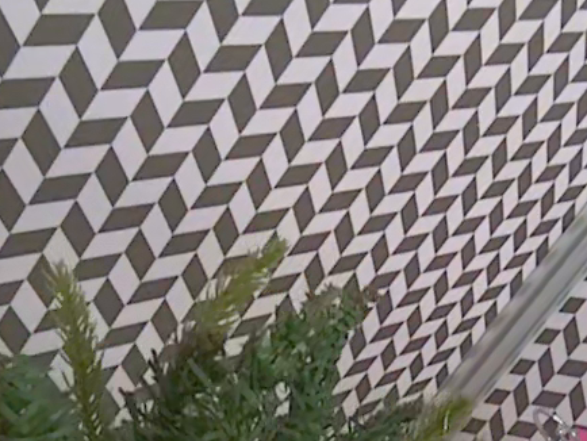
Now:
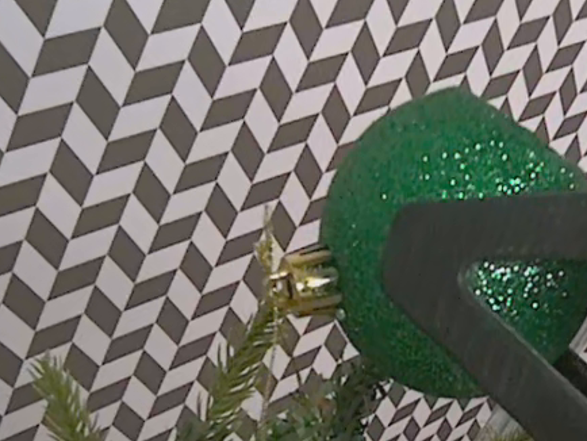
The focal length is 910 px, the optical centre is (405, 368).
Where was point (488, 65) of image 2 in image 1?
[435, 122]
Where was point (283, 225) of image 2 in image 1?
[231, 232]
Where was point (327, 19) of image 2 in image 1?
[302, 51]
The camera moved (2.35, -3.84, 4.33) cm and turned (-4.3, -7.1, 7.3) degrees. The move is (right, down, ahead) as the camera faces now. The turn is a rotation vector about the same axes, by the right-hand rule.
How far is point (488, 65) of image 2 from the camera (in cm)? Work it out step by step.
In image 1: (435, 122)
Lens distortion: small, but non-square pixels can throw off triangulation
Depth: about 62.4 cm
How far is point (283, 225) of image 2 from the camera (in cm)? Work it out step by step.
In image 1: (231, 232)
Lens distortion: small, but non-square pixels can throw off triangulation
Depth: about 60.0 cm
